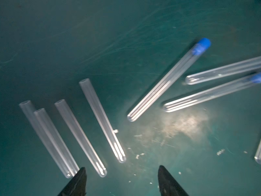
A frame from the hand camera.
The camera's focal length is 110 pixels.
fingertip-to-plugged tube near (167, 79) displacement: Right by 7.3 centimeters / up by 3.8 centimeters / forward by 11.4 centimeters
